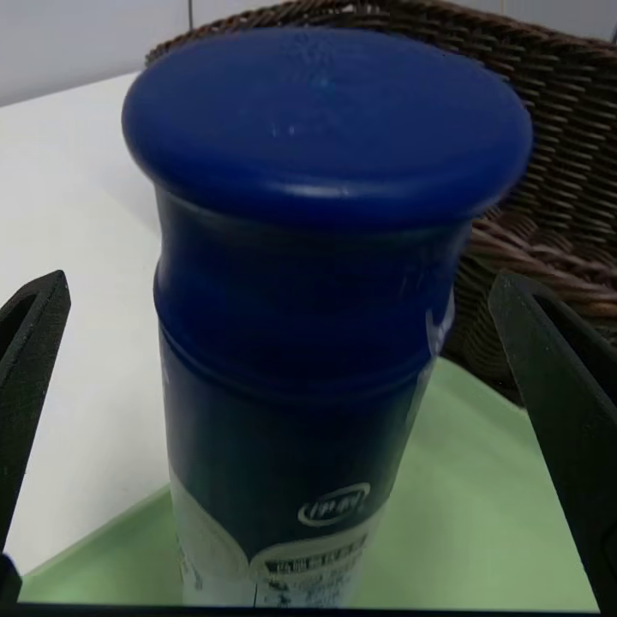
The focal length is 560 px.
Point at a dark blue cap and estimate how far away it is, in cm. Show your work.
Location: (341, 129)
Endpoints: (122, 122), (531, 135)
Size in pixels = √((531 − 122)² + (135 − 122)²) = 409 px
True size ≈ 4.5 cm
Depth = focal length × true size ÷ size in pixels = 560 × 4.5 ÷ 409 = 6.2 cm
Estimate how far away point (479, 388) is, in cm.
24.6
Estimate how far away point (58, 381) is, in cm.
26.7
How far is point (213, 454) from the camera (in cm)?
8.9
